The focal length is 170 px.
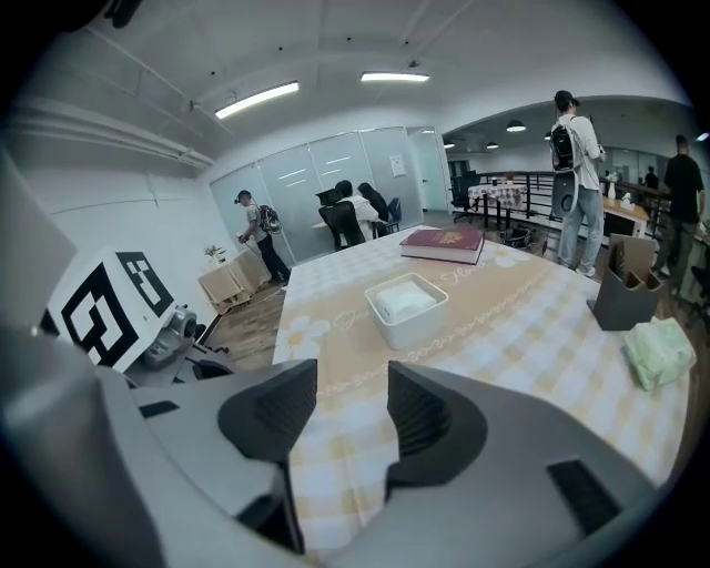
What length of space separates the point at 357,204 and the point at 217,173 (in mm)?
3141

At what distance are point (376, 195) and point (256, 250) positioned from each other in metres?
2.588

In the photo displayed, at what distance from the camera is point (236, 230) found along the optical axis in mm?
2959

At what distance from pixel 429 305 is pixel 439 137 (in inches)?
196.93

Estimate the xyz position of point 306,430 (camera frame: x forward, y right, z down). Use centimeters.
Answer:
(19.1, -6.9, 21.8)

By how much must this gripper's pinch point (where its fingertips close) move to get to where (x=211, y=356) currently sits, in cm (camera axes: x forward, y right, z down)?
(1.8, -13.1, 2.0)

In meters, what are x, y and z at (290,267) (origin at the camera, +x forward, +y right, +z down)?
(3.507, -1.395, -0.299)

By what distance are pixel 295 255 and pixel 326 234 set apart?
31.59 inches

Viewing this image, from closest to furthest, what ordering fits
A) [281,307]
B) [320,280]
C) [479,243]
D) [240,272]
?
[479,243]
[320,280]
[281,307]
[240,272]

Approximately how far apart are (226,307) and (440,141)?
5.872 meters

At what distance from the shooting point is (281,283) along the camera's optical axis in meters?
2.894

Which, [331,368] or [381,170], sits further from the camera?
[381,170]

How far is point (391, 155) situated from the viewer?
123.48 inches

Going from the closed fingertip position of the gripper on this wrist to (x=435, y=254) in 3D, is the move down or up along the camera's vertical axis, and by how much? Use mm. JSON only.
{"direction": "up", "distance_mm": 142}

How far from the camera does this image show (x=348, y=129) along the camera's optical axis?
2724mm

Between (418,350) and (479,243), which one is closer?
(418,350)

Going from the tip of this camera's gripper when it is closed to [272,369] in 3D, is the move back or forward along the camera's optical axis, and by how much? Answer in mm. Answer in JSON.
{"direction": "back", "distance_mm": 24}

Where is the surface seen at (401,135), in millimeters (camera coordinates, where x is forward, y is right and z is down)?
(2990, 1057, -3287)

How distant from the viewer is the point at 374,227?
209.1 centimetres

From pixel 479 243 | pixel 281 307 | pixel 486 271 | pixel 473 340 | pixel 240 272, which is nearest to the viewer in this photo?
pixel 473 340

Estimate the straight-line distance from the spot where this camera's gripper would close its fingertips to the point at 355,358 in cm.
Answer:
20.4

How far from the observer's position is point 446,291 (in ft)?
1.242

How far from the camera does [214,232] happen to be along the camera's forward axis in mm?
2606

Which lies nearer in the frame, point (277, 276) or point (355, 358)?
point (355, 358)

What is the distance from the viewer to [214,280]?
218.8 cm

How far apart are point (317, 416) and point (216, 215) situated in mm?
4046

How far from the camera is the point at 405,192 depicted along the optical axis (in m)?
3.519
